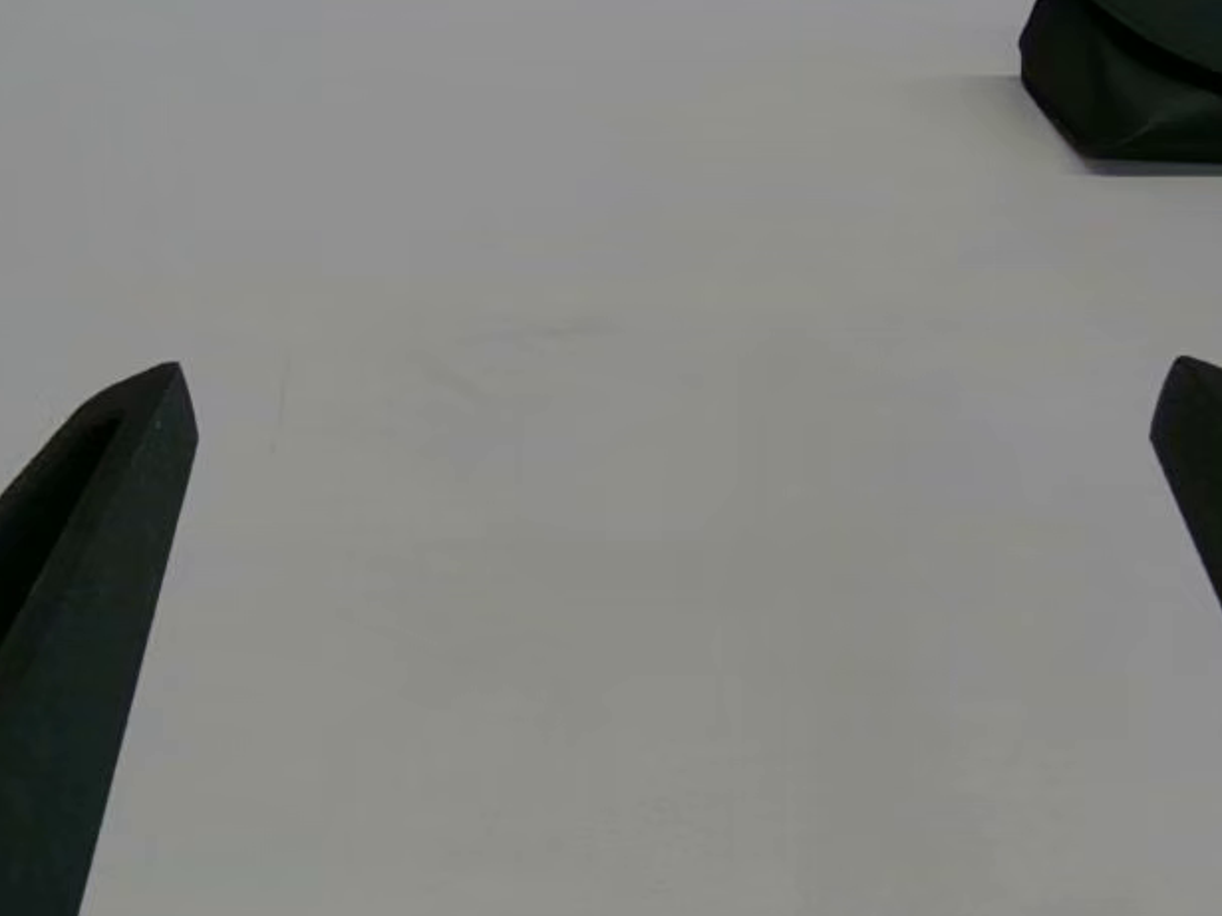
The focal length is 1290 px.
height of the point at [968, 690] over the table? 0.0 centimetres
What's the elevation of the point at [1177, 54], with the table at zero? 3.2 centimetres
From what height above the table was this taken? 19.8 centimetres
